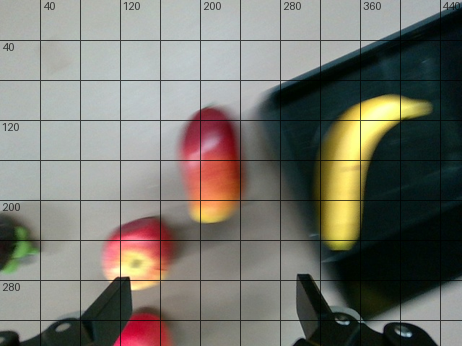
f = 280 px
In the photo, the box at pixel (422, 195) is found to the right of the gripper.
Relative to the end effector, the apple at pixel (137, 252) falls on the left.
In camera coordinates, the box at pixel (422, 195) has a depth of 36 cm.
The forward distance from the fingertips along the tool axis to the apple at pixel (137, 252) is 11 cm.
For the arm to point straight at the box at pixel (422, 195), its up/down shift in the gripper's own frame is 2 cm up.
